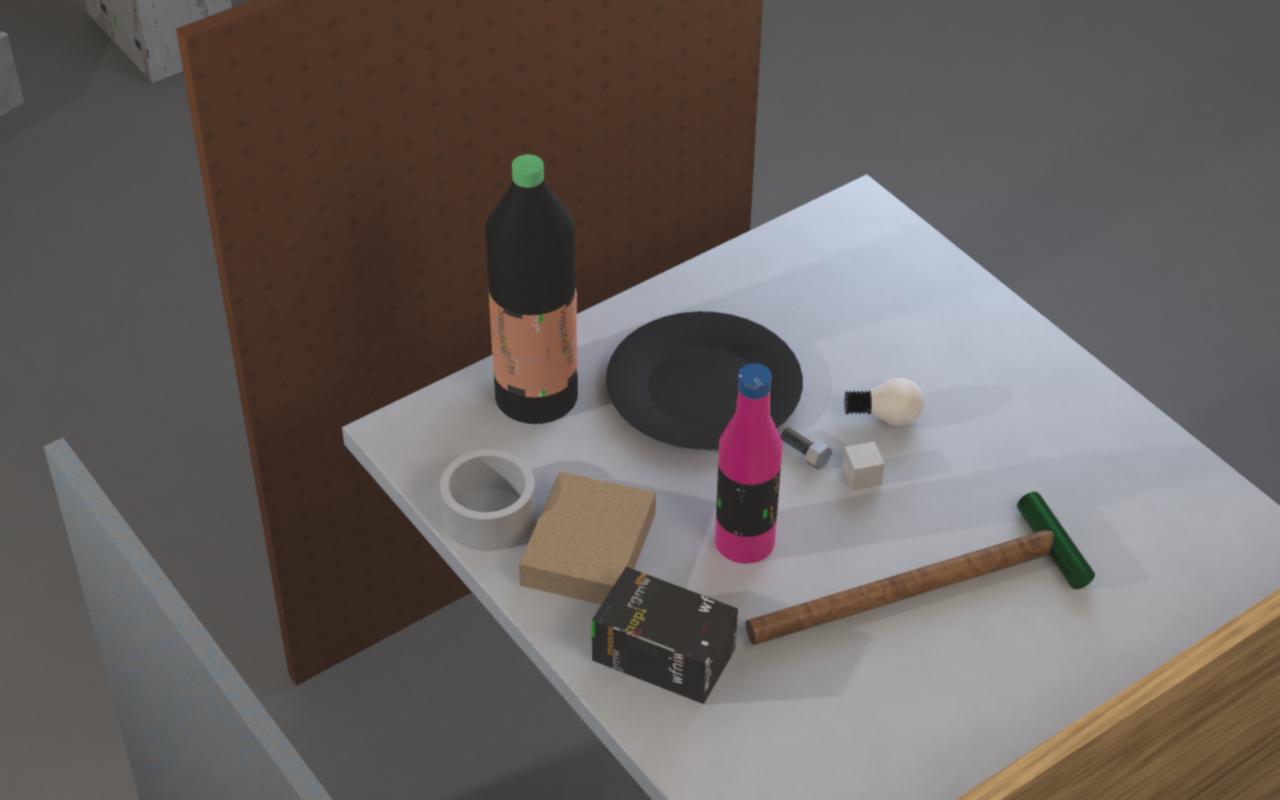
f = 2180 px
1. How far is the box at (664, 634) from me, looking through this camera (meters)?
about 2.00 m
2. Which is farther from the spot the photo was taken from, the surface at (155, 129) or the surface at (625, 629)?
the surface at (155, 129)
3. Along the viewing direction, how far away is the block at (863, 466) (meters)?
about 2.19 m
